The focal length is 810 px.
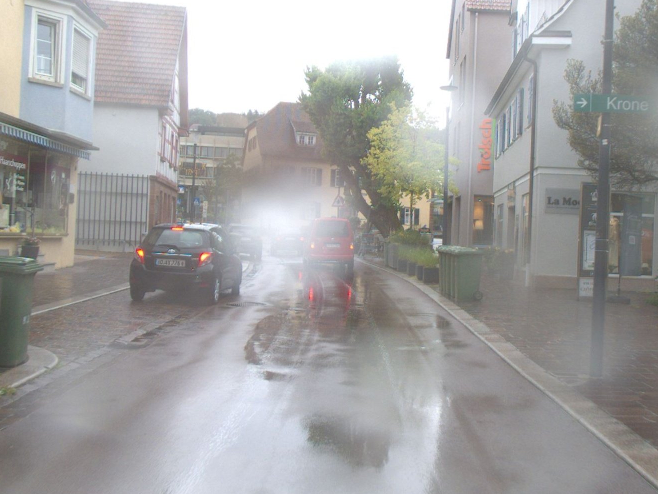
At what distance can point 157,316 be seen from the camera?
13309mm

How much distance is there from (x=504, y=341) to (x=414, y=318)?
3290mm

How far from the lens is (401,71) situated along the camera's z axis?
39.6 m

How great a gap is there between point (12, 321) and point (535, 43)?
53.1ft

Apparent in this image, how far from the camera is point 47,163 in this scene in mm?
23031

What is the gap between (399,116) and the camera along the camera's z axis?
3025 centimetres

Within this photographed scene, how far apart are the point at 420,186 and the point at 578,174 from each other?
918 centimetres

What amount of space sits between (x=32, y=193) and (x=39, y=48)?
12.6 ft

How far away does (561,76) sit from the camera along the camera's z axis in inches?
825

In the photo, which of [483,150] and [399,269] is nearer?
[399,269]

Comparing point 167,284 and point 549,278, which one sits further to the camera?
point 549,278

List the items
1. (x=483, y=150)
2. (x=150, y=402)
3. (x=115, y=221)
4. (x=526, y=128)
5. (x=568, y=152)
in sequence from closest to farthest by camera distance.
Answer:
(x=150, y=402) → (x=568, y=152) → (x=526, y=128) → (x=115, y=221) → (x=483, y=150)

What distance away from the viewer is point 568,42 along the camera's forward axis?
20.6m

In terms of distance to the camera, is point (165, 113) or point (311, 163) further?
point (311, 163)

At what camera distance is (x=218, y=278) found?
15.9m

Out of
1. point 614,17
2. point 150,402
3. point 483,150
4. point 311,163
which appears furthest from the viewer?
point 311,163

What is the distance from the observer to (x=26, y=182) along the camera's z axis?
75.0ft

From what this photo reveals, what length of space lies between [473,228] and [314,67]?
10.8 m

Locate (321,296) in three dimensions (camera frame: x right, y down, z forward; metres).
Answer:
(-0.28, 1.72, 29.67)

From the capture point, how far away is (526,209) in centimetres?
2440

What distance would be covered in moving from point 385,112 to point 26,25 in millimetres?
20390

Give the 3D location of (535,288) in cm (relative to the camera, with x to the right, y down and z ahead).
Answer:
(533, 102, 2058)

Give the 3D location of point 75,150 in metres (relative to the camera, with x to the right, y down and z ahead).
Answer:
(-6.62, -2.42, 21.46)
